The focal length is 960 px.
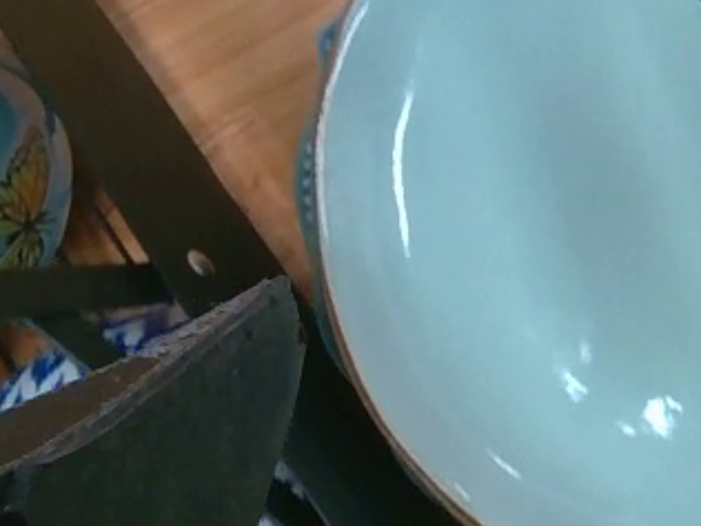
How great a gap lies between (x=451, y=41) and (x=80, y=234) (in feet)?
0.521

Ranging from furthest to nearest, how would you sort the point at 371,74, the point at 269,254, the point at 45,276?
the point at 269,254 → the point at 371,74 → the point at 45,276

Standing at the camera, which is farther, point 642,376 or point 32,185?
point 32,185

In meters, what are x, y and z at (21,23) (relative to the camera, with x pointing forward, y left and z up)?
(0.269, 0.083, 0.062)

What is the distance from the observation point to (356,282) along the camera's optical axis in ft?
0.803

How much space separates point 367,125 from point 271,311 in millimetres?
110

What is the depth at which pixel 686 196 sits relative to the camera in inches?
8.56

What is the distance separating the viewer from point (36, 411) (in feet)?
0.343

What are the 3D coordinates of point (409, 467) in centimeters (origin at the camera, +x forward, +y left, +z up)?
(23.9, -1.5, -4.9)

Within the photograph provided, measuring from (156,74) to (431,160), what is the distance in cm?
12.4

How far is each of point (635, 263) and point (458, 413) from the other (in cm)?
5.6

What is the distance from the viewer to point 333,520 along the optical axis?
0.222m

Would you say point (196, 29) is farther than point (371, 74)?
Yes

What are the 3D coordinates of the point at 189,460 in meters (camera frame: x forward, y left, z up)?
(0.115, 0.017, -0.022)

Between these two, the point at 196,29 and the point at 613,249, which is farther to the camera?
the point at 196,29

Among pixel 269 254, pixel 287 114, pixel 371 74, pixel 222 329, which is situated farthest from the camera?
pixel 287 114

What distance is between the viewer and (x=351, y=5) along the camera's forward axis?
0.239 m

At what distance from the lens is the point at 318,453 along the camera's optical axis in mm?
234

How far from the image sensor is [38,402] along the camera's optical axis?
0.354ft

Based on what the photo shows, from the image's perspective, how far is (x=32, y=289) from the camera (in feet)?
0.702

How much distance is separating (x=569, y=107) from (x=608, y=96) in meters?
0.010

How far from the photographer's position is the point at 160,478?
0.109m

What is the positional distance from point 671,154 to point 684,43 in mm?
27
